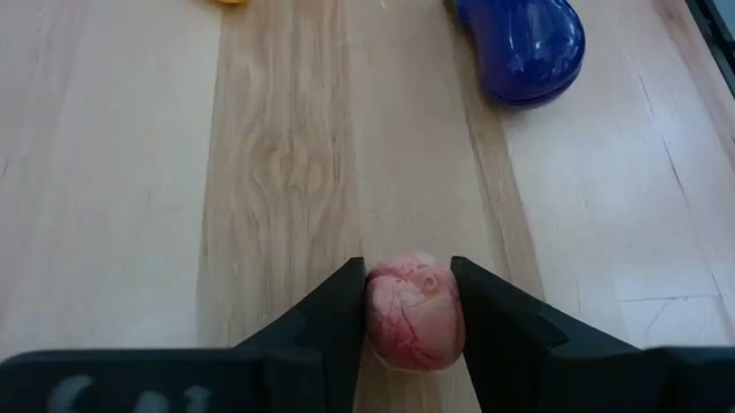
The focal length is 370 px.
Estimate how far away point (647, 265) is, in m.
0.135
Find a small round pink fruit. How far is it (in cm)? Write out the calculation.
Position in the image: (415, 308)
Edge pixels: (408, 255), (420, 371)
Size in the image = √((420 - 408)² + (371 - 255)²) = 117 px
Real size ≈ 3.0 cm
Depth = focal length · real size / size in the image = 370 · 3.0 / 117 = 9.5 cm
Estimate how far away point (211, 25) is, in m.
0.133
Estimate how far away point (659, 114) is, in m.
0.162
